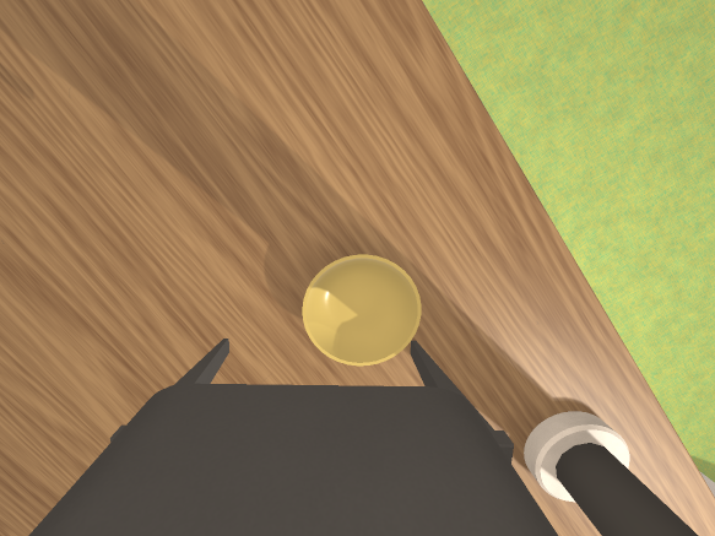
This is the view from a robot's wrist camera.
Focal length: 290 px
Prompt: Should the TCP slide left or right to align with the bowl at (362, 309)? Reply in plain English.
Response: Relative to my fingers, the bowl at (362, 309) is on my right.

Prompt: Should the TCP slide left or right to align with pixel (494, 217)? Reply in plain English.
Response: Relative to my fingers, pixel (494, 217) is on my right.

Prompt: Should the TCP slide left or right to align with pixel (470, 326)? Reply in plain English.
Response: Relative to my fingers, pixel (470, 326) is on my right.

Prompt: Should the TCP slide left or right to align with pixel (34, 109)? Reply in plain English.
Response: Relative to my fingers, pixel (34, 109) is on my left.

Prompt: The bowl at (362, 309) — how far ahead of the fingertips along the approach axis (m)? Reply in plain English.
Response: Moving straight along its axis, the tool tip reaches the level of the bowl at (362, 309) after 0.116 meters.

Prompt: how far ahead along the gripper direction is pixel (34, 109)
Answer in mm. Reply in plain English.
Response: Depth-wise, along the approach, pixel (34, 109) lies in front of the fingers by 119 millimeters.

